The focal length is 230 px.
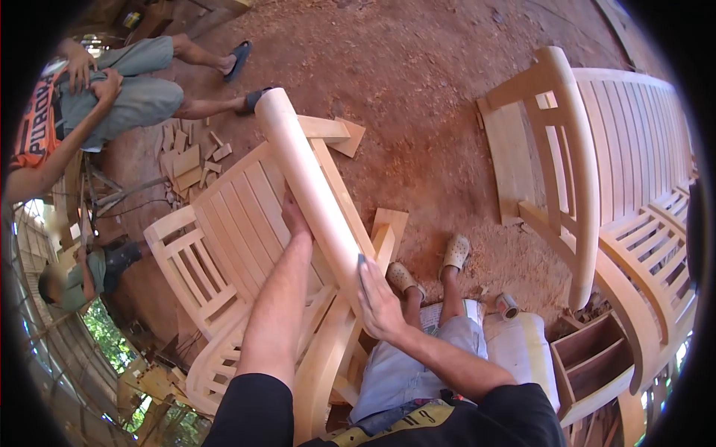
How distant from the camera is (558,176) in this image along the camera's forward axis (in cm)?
46.1

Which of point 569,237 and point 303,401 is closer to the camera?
point 303,401

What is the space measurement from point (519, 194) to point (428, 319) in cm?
77.6

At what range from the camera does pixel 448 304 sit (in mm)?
893

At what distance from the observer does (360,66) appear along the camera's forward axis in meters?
0.843

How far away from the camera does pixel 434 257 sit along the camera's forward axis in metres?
1.138

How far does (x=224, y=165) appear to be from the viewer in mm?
1254

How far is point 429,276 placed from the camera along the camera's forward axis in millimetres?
1187

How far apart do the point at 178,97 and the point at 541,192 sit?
1591mm

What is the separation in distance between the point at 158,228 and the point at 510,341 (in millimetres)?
1752

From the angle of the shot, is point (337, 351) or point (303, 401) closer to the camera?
point (303, 401)

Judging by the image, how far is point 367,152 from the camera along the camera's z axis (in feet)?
3.337

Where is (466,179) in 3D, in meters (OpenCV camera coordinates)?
(0.519, -0.258, 0.943)

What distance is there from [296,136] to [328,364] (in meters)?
0.481

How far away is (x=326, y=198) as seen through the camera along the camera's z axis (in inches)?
16.78

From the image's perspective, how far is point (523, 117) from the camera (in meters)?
0.732

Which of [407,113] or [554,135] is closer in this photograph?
[554,135]

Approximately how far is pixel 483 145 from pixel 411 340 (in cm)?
89.0

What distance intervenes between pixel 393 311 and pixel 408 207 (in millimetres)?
719

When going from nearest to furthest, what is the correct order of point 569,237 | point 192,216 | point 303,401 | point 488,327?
point 303,401 → point 569,237 → point 192,216 → point 488,327

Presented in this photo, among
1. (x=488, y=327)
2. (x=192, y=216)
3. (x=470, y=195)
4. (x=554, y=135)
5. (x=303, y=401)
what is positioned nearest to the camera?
(x=303, y=401)

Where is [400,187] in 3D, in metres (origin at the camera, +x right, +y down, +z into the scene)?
(0.216, -0.225, 1.035)

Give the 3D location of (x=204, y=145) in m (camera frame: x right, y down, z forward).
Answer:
(-0.975, -0.591, 1.185)
